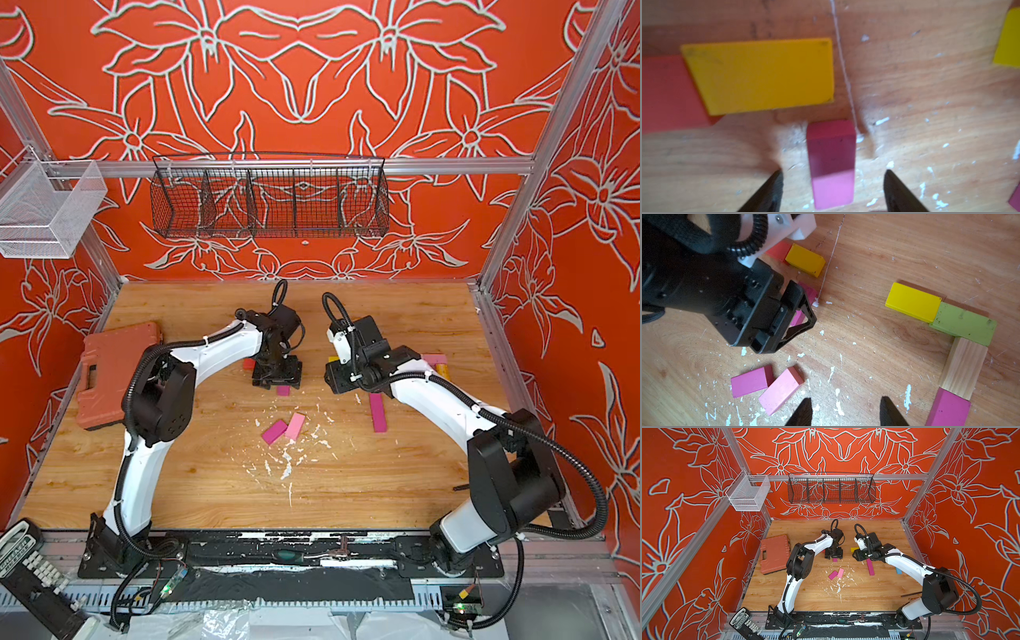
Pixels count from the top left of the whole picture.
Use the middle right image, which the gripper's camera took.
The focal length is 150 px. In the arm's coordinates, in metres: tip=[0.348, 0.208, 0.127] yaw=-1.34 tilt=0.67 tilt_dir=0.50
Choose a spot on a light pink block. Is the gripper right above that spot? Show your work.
Light pink block: pixel (780, 389)
Where the gripper would land: (865, 377)
Offset right in the image ≈ -0.119 m
Offset up in the image ≈ -0.020 m
Image right, in the arm's axes = (cos(yaw), sin(yaw)) = (cos(-1.34), sin(-1.34)) = (0.229, -0.973)
Image up, in the arm's axes = (-sin(yaw), cos(yaw)) = (0.973, 0.229)
Move = offset right × image right + offset up × image up = -0.119 × (0.229, -0.973) + (-0.020) × (0.973, 0.229) = (-0.047, 0.111) m
Target = tip + move = (0.348, 0.208) + (-0.047, 0.111) = (0.301, 0.319) m
Length of the move = √((-0.047)² + 0.111²) = 0.121 m
Lined up (within 0.02 m)? 0.121 ≥ 0.02, so no
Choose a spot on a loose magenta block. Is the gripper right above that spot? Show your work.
Loose magenta block: pixel (751, 381)
Where the gripper would land: (865, 377)
Offset right in the image ≈ -0.169 m
Offset up in the image ≈ -0.012 m
Image right, in the arm's axes = (cos(yaw), sin(yaw)) = (cos(-1.34), sin(-1.34)) = (0.229, -0.973)
Image up, in the arm's axes = (-sin(yaw), cos(yaw)) = (0.973, 0.229)
Move = offset right × image right + offset up × image up = -0.169 × (0.229, -0.973) + (-0.012) × (0.973, 0.229) = (-0.050, 0.162) m
Target = tip + move = (0.348, 0.208) + (-0.050, 0.162) = (0.298, 0.370) m
Length of the move = √((-0.050)² + 0.162²) = 0.170 m
Lined up (within 0.02 m)? 0.170 ≥ 0.02, so no
